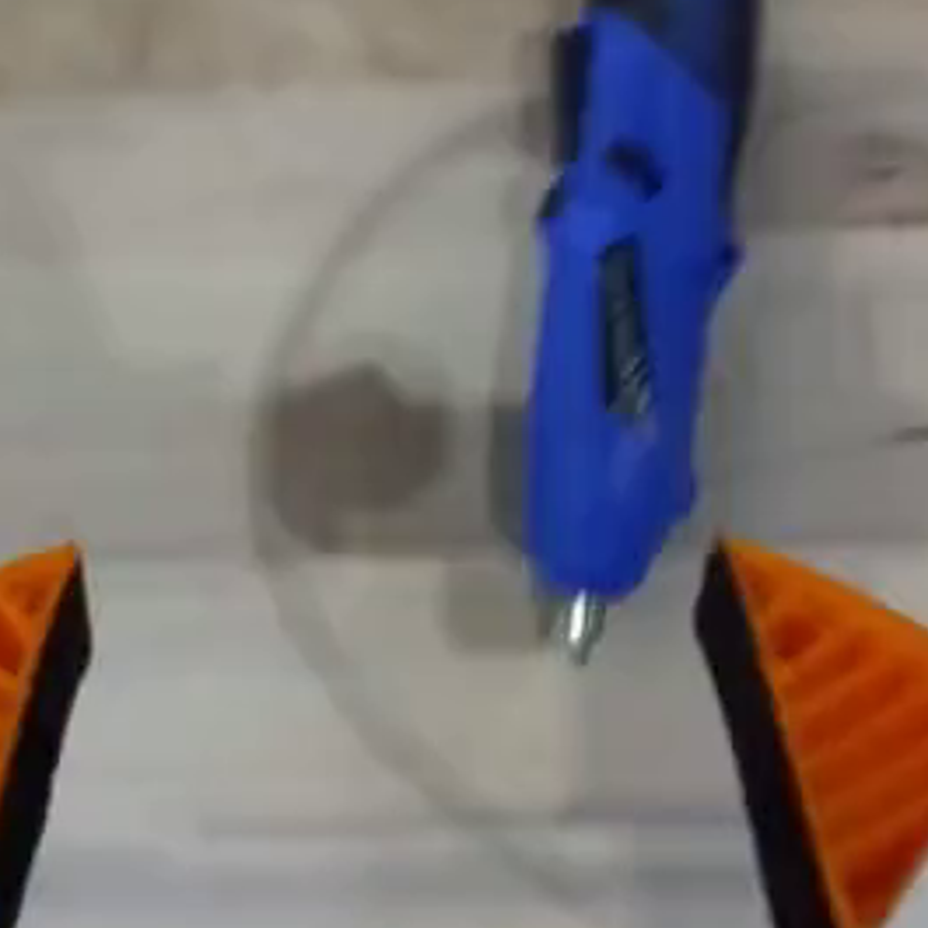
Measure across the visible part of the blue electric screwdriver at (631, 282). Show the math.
True span ≈ 4.8 cm
Endpoints: (546, 275), (724, 290)
Span in the image = √((724 - 546)² + (290 - 275)²) = 179 px
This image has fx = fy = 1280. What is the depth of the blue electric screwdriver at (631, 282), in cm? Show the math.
Depth = focal length × true span / span in the image = 1280 × 4.8 / 179 = 34.3 cm
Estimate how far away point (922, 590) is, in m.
0.39
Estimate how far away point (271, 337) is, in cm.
38.6
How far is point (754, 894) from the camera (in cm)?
40.8
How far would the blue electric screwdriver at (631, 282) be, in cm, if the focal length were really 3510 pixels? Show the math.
Depth = focal length × true span / span in the image = 3510 × 4.8 / 179 = 94.1 cm
